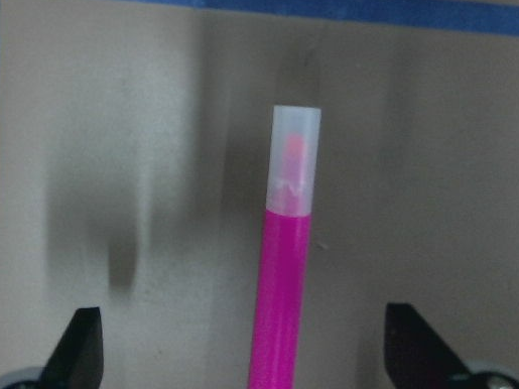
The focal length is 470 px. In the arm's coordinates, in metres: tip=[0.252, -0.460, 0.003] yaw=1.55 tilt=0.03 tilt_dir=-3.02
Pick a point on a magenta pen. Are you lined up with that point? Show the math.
Magenta pen: at (282, 288)
Where the gripper would land: (238, 304)
Offset right in the image ≈ 0.015 m
Offset up in the image ≈ 0.009 m
Image right, in the arm's axes = (cos(yaw), sin(yaw)) = (cos(1.55), sin(1.55)) = (0.021, 1.000)
Image up, in the arm's axes = (-sin(yaw), cos(yaw)) = (-1.000, 0.021)
Move = offset right · image right + offset up · image up = 0.015 · (0.021, 1.000) + 0.009 · (-1.000, 0.021) = (-0.009, 0.015) m
Goal = tip + move = (0.252, -0.460) + (-0.009, 0.015) = (0.243, -0.445) m
Distance to move = √((-0.009)² + 0.015²) = 0.017 m
Lined up (within 0.02 m)? 0.017 < 0.02, so yes
